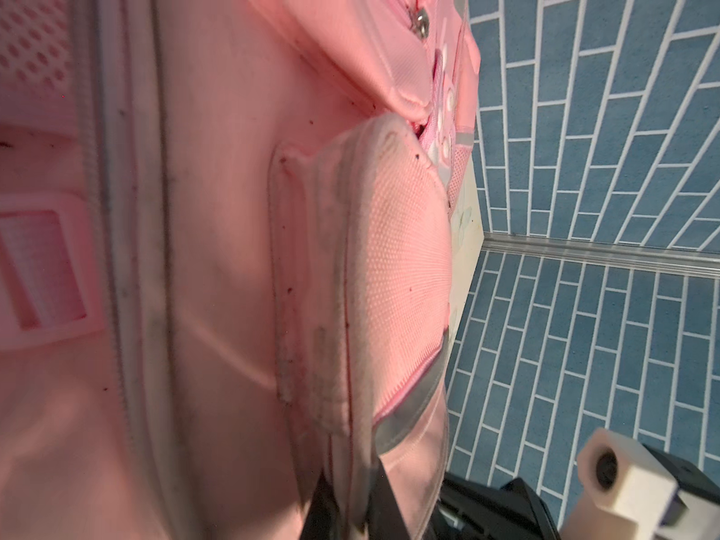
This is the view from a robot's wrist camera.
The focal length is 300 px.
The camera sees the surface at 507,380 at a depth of sixty-seven centimetres.
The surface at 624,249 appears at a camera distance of sixty-seven centimetres.
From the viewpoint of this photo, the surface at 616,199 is fifty-eight centimetres away.
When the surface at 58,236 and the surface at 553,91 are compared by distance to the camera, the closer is the surface at 58,236.
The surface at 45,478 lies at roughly seven centimetres from the camera.
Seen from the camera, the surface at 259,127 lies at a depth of eight centimetres.
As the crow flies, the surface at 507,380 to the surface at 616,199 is thirty-nine centimetres.
